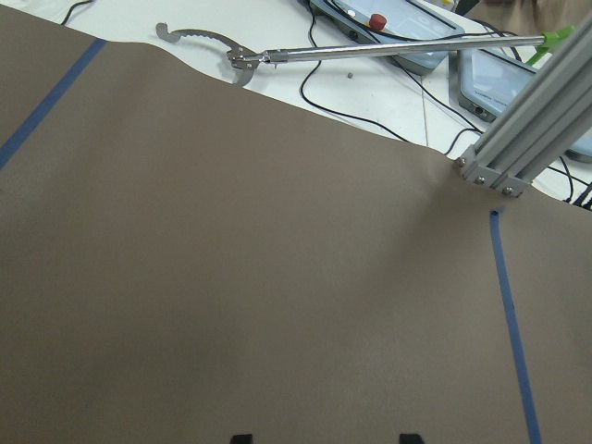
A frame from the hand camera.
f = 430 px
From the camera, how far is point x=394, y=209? approximately 15.1in
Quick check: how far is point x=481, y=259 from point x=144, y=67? approximately 13.6in
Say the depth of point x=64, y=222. approximately 10.9in
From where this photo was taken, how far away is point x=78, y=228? approximately 11.0in
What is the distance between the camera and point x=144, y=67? approximately 15.3in
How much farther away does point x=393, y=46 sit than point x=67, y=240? approximately 16.7in
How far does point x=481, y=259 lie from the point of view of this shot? approximately 15.0in
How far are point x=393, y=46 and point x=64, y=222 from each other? approximately 23.3in
